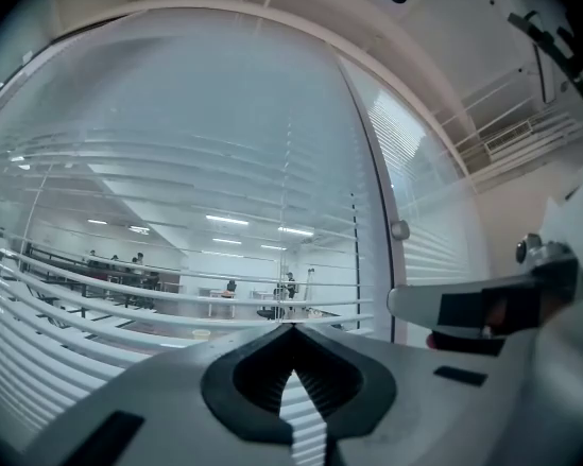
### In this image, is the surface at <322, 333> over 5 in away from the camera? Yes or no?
no

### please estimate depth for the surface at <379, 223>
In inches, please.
Approximately 9 in.

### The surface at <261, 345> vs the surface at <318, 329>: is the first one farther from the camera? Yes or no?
no

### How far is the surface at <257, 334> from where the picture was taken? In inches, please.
The camera is 3 in from the surface at <257, 334>.

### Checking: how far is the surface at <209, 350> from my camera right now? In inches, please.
About 2 in.

